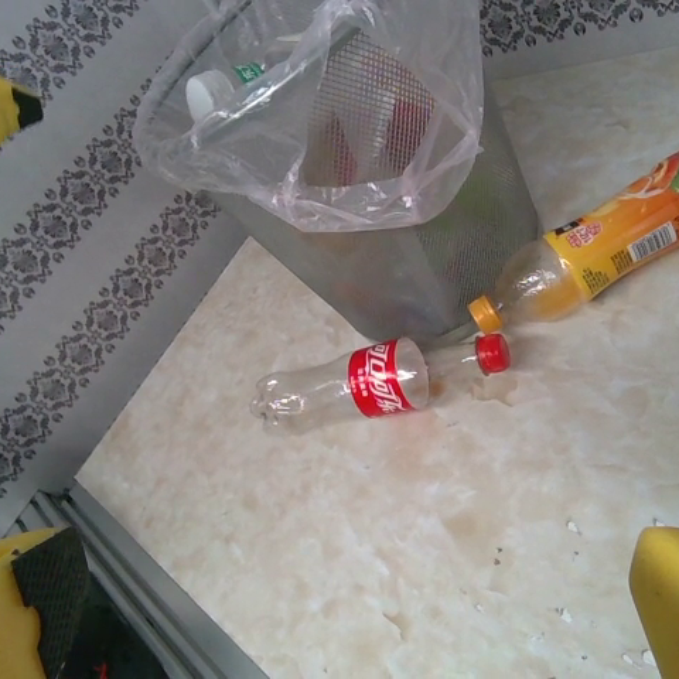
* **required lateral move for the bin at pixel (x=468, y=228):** Right
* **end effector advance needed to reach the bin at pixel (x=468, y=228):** 36.0cm
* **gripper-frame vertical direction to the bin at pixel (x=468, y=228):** Down
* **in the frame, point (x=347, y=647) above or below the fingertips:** Below
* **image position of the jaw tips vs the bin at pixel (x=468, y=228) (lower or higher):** Lower
